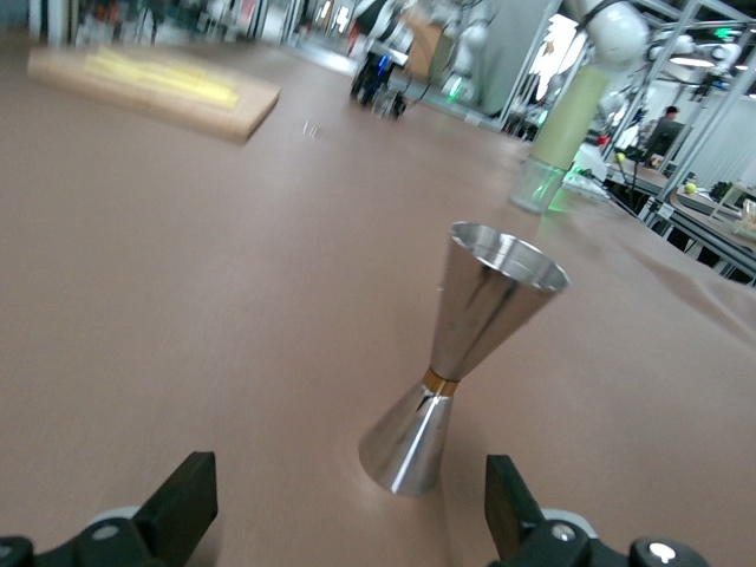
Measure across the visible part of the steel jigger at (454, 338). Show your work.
Real size: about 12.3 cm
Edges: (366, 472), (520, 240)
Size in the image = sqrt((520 - 366)^2 + (472 - 240)^2) = 278 px
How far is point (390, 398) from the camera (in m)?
0.25
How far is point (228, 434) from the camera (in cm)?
19.7
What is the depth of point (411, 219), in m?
0.53
